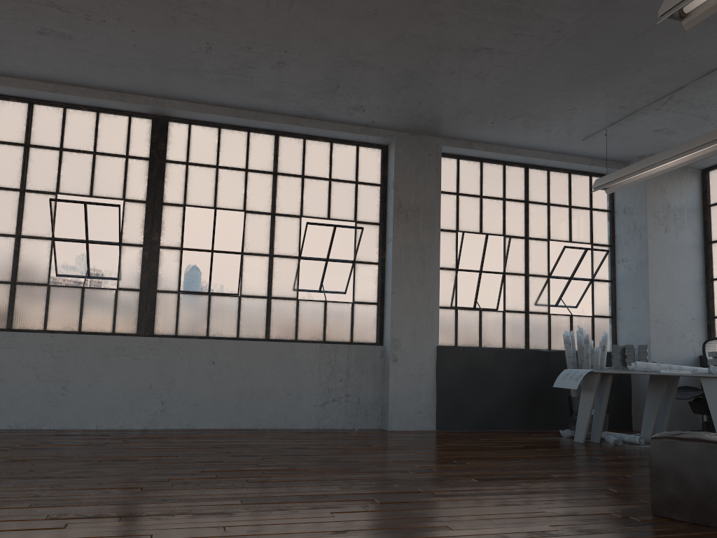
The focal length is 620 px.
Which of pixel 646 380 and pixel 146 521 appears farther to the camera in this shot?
pixel 646 380

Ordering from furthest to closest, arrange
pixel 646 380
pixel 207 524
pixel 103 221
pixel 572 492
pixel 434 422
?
pixel 646 380, pixel 434 422, pixel 103 221, pixel 572 492, pixel 207 524

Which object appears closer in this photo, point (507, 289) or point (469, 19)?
point (469, 19)

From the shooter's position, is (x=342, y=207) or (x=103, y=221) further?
(x=342, y=207)

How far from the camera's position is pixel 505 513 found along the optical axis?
3011 mm

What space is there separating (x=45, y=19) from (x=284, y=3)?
1905 millimetres

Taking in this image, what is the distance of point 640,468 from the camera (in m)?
4.54

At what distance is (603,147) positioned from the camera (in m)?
7.21

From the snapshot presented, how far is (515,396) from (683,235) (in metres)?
2.86

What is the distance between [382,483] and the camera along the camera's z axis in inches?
145

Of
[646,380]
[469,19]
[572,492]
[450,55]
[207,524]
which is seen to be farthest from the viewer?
[646,380]

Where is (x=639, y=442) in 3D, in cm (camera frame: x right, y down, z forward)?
(271, 151, 599)

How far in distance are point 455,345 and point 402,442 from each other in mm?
1823

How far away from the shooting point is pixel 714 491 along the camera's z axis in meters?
2.87

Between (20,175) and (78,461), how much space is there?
3.24 metres

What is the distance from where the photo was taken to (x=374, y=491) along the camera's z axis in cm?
344

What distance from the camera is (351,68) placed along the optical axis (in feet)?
17.9

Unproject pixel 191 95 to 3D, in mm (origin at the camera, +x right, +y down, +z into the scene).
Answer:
(-1646, -1879, 6119)

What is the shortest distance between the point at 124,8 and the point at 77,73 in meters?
1.41

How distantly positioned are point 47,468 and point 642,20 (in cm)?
511

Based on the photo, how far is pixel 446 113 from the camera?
6.38 meters

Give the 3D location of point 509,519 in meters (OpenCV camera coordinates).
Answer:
(0.71, 1.09, 2.91)

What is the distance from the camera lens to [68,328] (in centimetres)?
598
